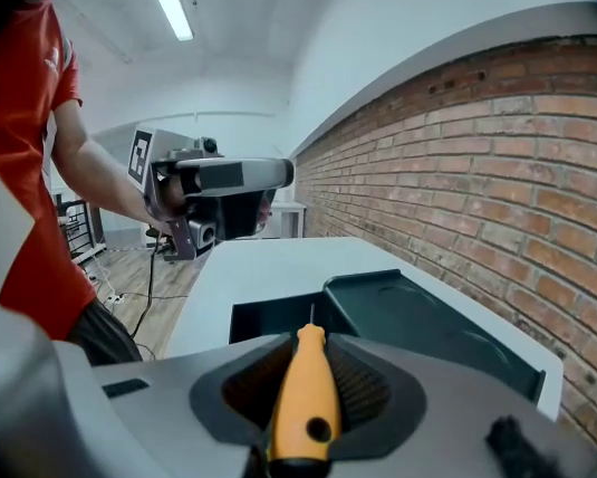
Where in the image do you see the dark green container, and how far from the camera (in mm)?
Answer: [423, 321], 157 millimeters
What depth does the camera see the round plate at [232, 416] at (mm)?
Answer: not in the image
What is the depth value of the point at [395, 131] (mm)?
Answer: 621 millimeters
